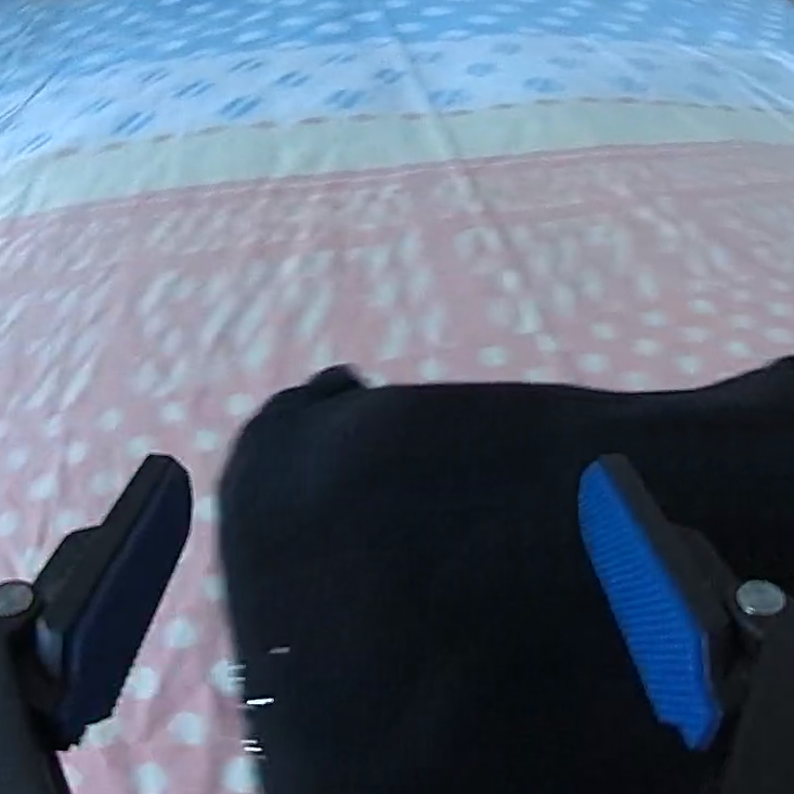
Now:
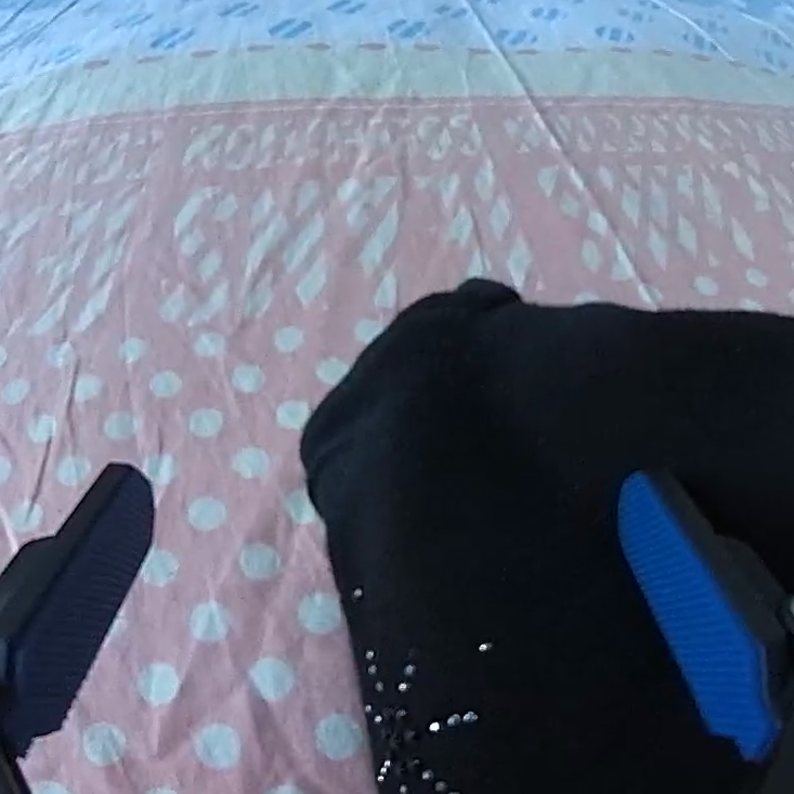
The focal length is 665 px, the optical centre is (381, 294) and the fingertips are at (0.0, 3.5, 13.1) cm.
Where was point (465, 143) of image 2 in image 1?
[394, 212]
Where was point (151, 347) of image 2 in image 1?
[126, 416]
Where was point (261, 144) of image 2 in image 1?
[214, 226]
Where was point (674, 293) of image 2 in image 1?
[574, 341]
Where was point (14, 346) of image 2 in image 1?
[13, 419]
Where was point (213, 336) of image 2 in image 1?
[178, 404]
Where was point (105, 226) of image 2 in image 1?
[83, 310]
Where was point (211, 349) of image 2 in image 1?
[176, 415]
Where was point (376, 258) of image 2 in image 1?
[312, 328]
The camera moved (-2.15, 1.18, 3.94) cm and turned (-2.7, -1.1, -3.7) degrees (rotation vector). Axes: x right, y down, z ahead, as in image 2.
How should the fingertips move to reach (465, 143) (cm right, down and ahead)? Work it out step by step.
Same point in image 1: (394, 212)
Lens distortion: small
Without the rotation = (394, 212) rotated by (2.7, 1.1, 3.7) degrees = (413, 181)
Disparity in x = 413 − 465 = -52 px
Pixels from centre = 413 − 381 = 32 px
Depth = (focal length × move right − pixels from centre × move ahead) ÷ disparity = (665 × (-2.15) − 32 × 3.94) ÷ (-52) = (-1429.75 − 126.08) ÷ (-52) = -1555.83 ÷ (-52) = 29.9 cm
Right of the camera ≈ 3.9 cm
Down from the camera ≈ -7.0 cm
Offset = (right, down, depth) − fingertips = (3.9, -7.0, 29.9) − (0.0, 3.5, 13.1) = (3.9, -10.5, 16.8) cm
Between the fingers? no
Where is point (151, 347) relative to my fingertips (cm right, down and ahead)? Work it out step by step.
Same point in image 1: (126, 416)
Lens distortion: too large to triangulate
Depth by eye ≈ 19.6 cm
Right of the camera ≈ -7.1 cm
Down from the camera ≈ 1.6 cm
Offset = (right, down, depth) − fingertips = (-7.1, 1.6, 19.6) − (0.0, 3.5, 13.1) = (-7.1, -1.9, 6.5) cm
Between the fingers? no
